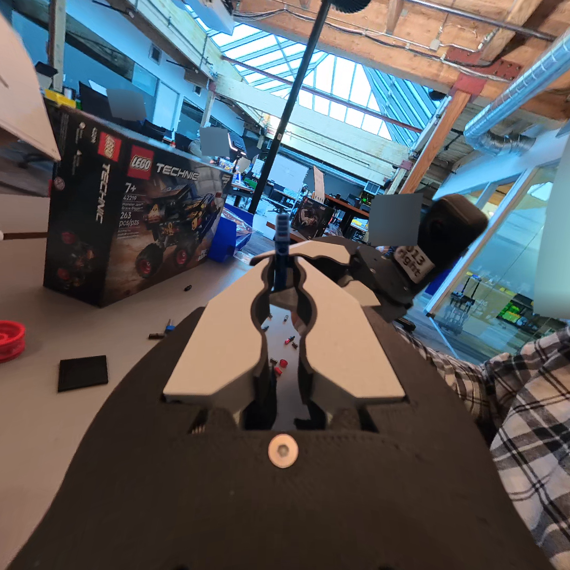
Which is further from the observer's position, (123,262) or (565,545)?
(123,262)

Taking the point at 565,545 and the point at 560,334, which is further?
the point at 560,334

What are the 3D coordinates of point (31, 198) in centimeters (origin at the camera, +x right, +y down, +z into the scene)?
(-48.0, -16.3, 45.3)

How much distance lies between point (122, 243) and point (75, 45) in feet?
23.725

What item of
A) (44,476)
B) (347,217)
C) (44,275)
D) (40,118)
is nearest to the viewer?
(44,476)

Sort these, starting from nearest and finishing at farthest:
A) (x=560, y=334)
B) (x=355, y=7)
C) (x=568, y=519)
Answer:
1. (x=568, y=519)
2. (x=560, y=334)
3. (x=355, y=7)

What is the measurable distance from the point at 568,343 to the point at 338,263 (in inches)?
11.76

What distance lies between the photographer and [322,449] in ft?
0.162

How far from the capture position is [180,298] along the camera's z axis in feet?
1.198

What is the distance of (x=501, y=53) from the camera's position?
2892mm

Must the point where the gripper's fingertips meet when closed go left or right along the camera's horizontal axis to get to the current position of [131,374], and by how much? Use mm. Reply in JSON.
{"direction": "left", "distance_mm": 45}

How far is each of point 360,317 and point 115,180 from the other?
0.864ft

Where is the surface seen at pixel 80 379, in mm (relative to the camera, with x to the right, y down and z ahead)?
(-172, 79, 201)

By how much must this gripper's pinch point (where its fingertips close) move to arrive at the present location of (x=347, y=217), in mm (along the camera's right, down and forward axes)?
(703, -748, 2541)

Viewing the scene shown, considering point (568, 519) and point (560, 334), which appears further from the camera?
point (560, 334)

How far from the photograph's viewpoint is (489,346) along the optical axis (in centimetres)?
373.4

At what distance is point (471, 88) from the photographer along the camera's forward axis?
3.053m

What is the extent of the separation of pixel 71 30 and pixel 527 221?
8.026 metres

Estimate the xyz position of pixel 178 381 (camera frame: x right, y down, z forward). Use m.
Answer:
(-0.030, 0.027, 0.067)

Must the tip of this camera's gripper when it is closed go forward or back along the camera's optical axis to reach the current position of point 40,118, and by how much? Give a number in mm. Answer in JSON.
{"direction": "forward", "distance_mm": 45}

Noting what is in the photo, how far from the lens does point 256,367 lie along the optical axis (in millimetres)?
71

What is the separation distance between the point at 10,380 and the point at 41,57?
7.178 metres

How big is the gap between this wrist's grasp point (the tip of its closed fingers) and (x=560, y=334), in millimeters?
404

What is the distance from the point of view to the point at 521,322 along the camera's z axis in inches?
141.05

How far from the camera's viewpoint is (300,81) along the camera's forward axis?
1299mm

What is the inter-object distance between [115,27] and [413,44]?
5.746 metres

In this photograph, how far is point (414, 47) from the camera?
3121 mm
